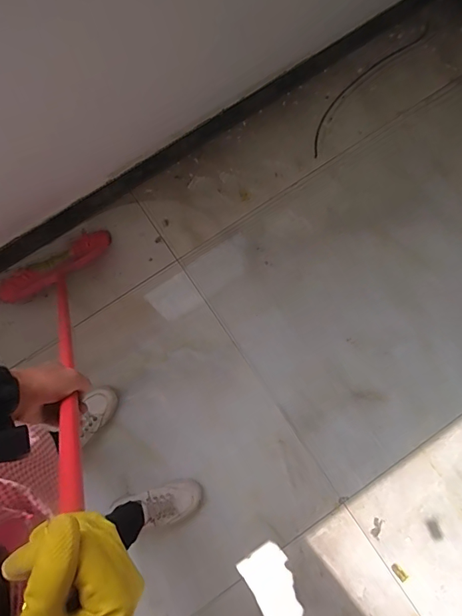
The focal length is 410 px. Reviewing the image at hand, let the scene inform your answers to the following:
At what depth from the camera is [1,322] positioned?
4.036 feet

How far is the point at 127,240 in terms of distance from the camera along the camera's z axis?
1207 millimetres

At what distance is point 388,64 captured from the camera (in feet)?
4.301

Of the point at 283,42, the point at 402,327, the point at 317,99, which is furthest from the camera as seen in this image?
the point at 317,99

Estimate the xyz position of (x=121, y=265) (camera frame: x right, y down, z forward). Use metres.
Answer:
(-0.318, -0.125, 1.199)

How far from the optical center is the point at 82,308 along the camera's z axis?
1172 mm

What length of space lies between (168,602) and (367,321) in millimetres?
895

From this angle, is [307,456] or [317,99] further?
[317,99]

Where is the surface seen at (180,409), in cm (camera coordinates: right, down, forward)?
(-13.7, 27.8, 112.9)

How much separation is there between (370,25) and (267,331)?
3.423 feet

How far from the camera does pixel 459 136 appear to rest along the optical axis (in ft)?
4.096

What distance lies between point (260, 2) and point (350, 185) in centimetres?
54.4

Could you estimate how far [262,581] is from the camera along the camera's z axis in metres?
1.046

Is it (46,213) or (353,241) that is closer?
(46,213)

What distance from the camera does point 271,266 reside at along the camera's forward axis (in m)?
1.191

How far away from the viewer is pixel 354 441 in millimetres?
1104

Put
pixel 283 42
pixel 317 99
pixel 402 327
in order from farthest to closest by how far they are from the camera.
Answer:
1. pixel 317 99
2. pixel 402 327
3. pixel 283 42

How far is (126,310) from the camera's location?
1171 millimetres

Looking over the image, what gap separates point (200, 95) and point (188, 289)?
50.4cm

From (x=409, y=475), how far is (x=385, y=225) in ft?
2.294

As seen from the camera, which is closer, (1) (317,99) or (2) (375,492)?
(2) (375,492)

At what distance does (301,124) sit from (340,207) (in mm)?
290

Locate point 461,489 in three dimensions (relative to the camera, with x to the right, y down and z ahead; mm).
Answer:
(605, 476, 1082)
